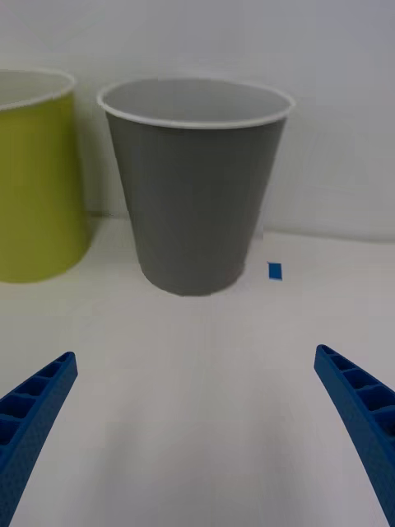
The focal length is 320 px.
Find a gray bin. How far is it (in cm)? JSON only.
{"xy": [197, 198], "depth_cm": 32.4}
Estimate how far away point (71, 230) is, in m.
0.44
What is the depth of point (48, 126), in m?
0.34
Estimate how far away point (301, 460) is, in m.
0.28
